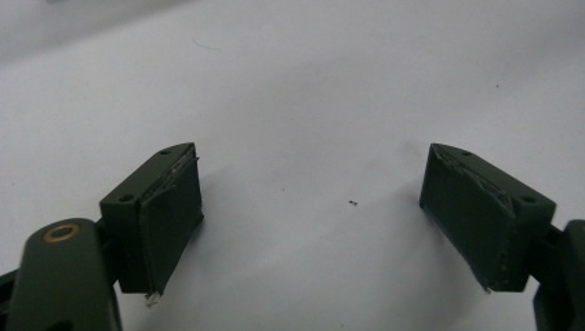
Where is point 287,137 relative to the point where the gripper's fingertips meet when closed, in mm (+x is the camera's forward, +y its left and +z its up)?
(3, 12, 17)

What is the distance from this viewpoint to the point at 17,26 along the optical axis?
13.9cm

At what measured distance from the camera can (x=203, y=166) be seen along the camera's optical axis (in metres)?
0.109

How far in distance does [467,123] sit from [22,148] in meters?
0.172

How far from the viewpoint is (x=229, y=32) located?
14.0 cm

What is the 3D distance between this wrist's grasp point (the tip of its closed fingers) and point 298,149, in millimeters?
15

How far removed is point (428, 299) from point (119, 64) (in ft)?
0.494

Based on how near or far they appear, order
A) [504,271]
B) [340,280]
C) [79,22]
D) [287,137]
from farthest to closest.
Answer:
1. [79,22]
2. [287,137]
3. [340,280]
4. [504,271]

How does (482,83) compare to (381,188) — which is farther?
(482,83)

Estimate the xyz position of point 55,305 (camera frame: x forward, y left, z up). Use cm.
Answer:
(4.3, 3.4, -2.1)

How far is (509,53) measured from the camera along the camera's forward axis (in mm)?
138

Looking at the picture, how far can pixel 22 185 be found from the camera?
4.11 inches

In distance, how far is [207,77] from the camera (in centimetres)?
12.7

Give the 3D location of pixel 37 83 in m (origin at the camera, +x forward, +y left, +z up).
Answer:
(0.125, 0.107, 0.034)

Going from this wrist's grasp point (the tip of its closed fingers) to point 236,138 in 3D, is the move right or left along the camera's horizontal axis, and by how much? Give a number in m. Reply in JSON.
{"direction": "left", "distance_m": 0.031}

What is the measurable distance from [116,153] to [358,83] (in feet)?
0.328

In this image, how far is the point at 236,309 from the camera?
0.289 ft

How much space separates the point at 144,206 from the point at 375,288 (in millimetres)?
70

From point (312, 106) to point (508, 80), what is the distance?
0.088 metres

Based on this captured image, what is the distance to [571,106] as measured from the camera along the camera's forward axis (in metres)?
0.124

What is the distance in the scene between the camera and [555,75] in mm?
132

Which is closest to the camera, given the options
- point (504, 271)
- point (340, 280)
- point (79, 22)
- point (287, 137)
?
point (504, 271)

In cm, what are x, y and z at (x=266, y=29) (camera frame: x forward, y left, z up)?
(14.1, 1.1, 6.4)

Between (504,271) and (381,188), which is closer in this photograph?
(504,271)

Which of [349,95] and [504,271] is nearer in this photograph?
[504,271]

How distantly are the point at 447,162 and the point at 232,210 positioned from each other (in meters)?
0.067

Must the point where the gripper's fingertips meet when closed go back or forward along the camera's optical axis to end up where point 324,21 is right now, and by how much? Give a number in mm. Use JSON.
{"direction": "forward", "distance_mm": 32}
